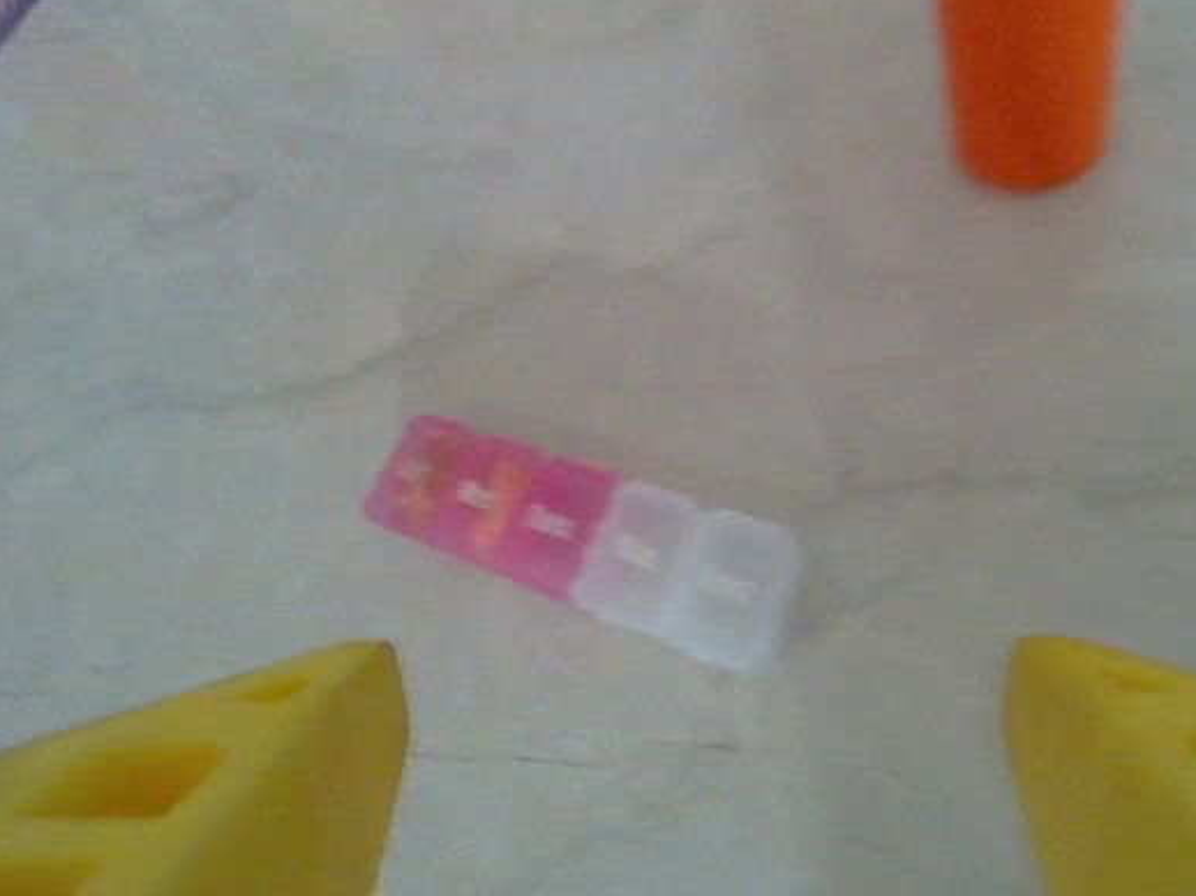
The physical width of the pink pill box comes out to 4.0 cm.
